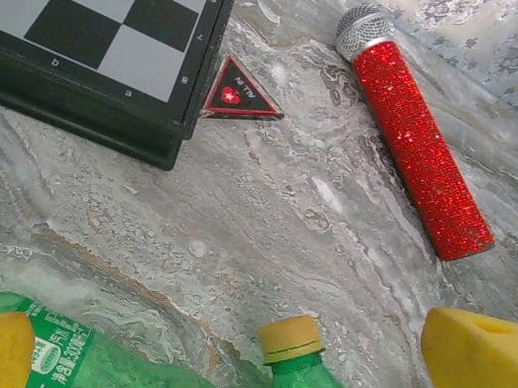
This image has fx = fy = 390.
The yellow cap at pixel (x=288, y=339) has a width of 18 millimeters.
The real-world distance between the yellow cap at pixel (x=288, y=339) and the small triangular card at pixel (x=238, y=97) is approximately 172 millimeters.
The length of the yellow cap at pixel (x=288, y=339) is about 30 millimeters.
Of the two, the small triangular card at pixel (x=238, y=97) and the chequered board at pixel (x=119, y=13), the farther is the small triangular card.
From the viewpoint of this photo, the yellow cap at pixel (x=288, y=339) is 187 millimeters away.
